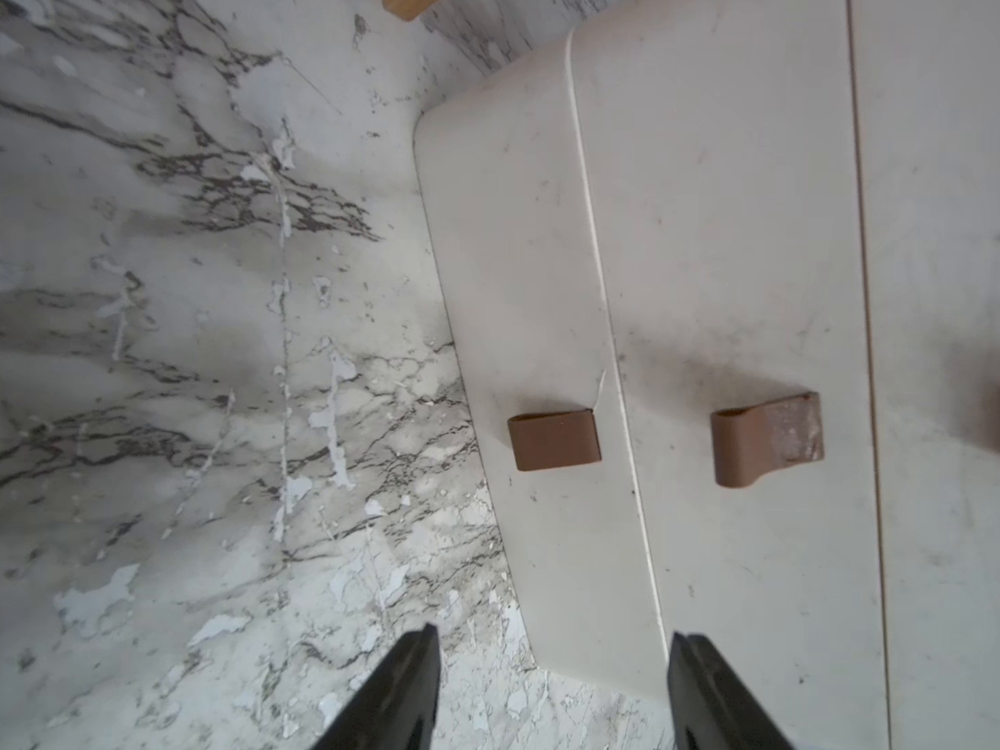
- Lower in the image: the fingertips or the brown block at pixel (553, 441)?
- In the image, the fingertips appear lower than the brown block at pixel (553, 441).
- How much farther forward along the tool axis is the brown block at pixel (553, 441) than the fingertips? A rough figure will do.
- It's 0.10 meters.
